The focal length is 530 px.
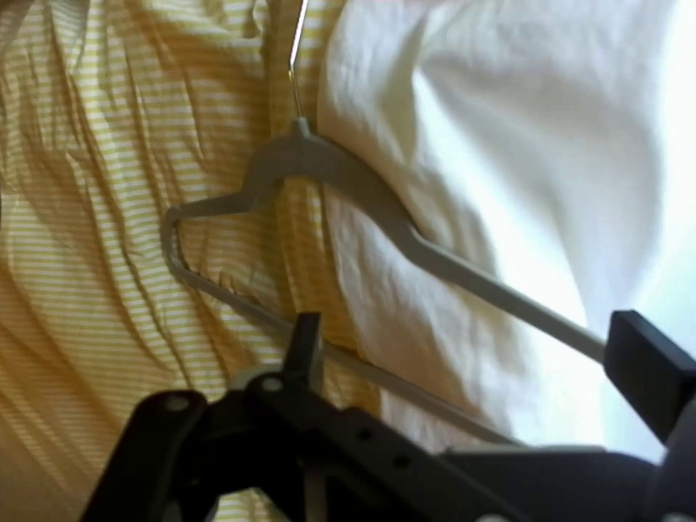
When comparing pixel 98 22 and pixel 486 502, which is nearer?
pixel 486 502

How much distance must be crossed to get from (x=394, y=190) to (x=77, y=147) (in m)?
0.337

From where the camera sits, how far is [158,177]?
0.408 meters

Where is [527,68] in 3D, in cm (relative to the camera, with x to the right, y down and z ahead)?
(5.5, -5.9, 16.0)

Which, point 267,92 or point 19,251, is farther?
point 19,251

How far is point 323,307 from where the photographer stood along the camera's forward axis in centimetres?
30.6

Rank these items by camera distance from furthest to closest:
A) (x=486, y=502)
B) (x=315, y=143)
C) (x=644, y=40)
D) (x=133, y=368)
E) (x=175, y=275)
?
1. (x=133, y=368)
2. (x=175, y=275)
3. (x=315, y=143)
4. (x=644, y=40)
5. (x=486, y=502)

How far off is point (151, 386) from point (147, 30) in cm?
31.7

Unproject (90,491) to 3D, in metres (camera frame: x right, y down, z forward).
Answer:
(-0.358, 0.320, 0.753)

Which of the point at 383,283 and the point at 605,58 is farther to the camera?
the point at 383,283

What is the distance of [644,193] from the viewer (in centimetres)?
17.5

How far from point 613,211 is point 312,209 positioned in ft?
0.452

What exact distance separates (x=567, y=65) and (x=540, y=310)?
0.334 ft

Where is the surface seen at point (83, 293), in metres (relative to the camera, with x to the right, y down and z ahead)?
(-0.261, 0.033, 0.537)

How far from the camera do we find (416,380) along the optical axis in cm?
27.2

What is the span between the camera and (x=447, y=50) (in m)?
0.171

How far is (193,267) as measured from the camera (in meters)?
0.434

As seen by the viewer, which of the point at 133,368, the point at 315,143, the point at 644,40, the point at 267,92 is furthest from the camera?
the point at 133,368

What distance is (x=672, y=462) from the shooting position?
0.262 ft

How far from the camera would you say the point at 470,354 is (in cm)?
23.8

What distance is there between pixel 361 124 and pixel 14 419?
815 mm

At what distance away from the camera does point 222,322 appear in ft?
1.358

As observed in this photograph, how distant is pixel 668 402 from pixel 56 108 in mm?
483
